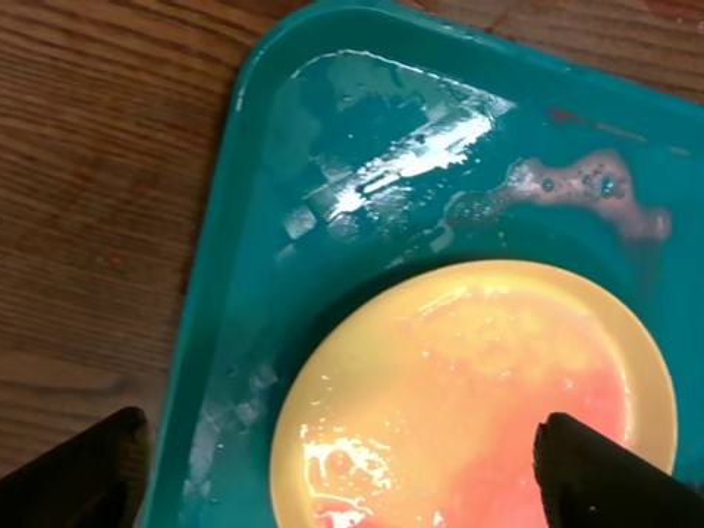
shallower of the point at 214,175 and the orange-smeared plate at 475,396: the point at 214,175
the orange-smeared plate at 475,396 / the point at 134,110 distance: 192 mm
estimated 3D distance, the point at 449,213 to the point at 214,175: 100 mm
